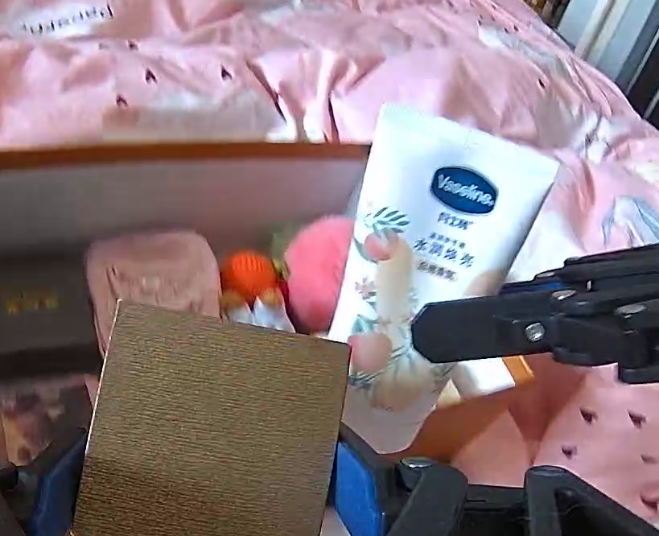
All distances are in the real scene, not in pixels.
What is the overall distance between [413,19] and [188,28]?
0.47 m

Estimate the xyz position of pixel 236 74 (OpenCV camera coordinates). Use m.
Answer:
(-0.085, -0.187, 0.556)

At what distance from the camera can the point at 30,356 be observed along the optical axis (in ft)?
1.04

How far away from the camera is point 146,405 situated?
0.12 meters

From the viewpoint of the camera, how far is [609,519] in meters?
0.08

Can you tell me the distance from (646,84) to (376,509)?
7.564 ft

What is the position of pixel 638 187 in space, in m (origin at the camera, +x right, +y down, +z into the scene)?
(0.288, -0.074, 0.499)

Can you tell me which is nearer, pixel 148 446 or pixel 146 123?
pixel 148 446

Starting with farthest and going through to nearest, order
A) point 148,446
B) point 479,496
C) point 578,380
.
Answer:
point 578,380 > point 148,446 > point 479,496

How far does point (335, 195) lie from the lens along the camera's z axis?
0.47 m

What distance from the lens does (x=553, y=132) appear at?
0.65m

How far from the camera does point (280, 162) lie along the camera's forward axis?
418 mm

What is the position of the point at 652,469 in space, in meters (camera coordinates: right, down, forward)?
(0.228, 0.130, 0.353)

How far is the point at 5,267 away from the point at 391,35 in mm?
752

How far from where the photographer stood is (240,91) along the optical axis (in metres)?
0.55

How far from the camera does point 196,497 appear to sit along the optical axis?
0.12m

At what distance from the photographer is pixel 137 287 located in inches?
14.69

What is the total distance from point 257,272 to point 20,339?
0.17 metres

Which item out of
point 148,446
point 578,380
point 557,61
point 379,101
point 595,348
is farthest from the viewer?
point 557,61

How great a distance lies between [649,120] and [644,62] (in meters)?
0.21

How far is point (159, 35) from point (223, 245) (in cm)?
38.0

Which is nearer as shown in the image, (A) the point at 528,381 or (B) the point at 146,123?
(A) the point at 528,381
